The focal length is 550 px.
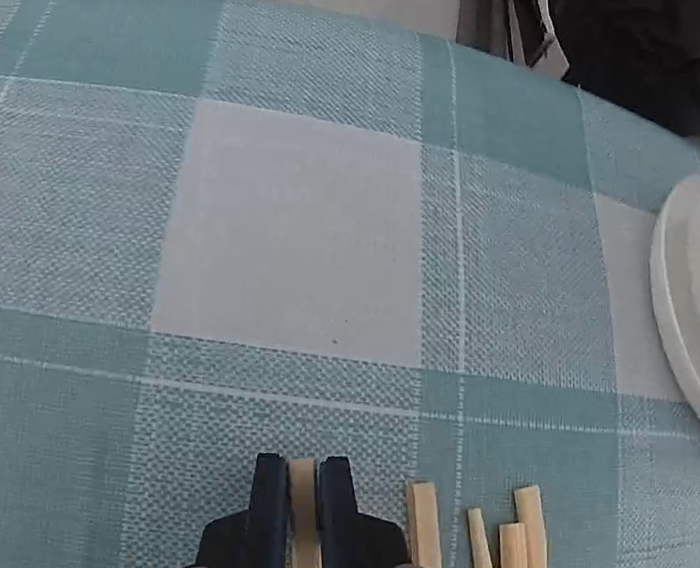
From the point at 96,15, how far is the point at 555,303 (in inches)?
6.98

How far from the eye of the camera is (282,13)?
6.99 inches

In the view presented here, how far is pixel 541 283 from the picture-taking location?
0.547ft

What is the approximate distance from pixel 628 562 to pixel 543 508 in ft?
0.134

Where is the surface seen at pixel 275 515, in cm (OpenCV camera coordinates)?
(-1.3, 4.1, 9.0)

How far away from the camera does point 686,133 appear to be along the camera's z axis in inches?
15.50

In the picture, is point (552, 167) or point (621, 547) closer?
point (621, 547)

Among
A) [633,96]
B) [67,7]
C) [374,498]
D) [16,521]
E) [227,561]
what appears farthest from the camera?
[633,96]

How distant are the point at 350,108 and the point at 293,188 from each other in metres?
0.038

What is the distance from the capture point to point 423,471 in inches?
5.28

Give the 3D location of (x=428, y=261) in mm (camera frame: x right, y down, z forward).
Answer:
(23, -7, 157)

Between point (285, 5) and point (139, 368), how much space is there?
5.36 inches

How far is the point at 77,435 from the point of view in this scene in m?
0.112

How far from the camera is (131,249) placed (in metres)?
0.133

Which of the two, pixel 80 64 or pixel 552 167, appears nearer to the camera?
pixel 80 64

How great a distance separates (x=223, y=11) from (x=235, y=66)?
0.028 m

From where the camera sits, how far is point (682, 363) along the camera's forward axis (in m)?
0.159

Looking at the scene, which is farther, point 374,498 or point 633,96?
point 633,96

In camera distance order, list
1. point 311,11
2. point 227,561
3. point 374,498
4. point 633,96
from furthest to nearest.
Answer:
point 633,96
point 311,11
point 374,498
point 227,561

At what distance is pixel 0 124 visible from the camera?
0.436 ft

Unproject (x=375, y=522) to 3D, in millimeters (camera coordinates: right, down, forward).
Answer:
(5, 42, 91)

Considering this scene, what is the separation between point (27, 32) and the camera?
0.147 m

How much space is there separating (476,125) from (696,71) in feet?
0.963
